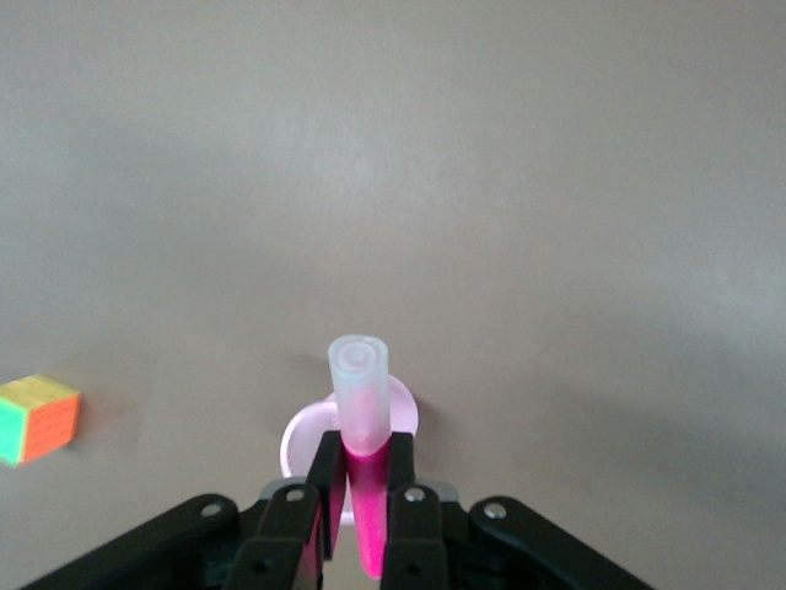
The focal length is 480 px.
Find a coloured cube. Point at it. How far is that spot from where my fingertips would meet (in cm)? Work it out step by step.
Where the fingertips would meet: pixel (366, 480), depth ≈ 16.4 cm
Coloured cube: pixel (37, 419), depth ≈ 47.1 cm
Forward = object depth - fingertip depth = 47.1 - 16.4 = 30.7 cm
Right of the fingertips ≈ -34.8 cm
Down from the fingertips ≈ 5.7 cm
Total distance = √(forward² + right² + down²) = √(30.7² + (-34.8)² + 5.7²) = 46.8 cm
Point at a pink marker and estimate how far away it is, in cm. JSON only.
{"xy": [366, 472], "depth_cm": 15.3}
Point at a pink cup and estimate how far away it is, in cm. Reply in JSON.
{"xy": [297, 440], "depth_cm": 36.7}
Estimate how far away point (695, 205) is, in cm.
35.2
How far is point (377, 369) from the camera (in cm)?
13.2
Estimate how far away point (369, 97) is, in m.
0.399
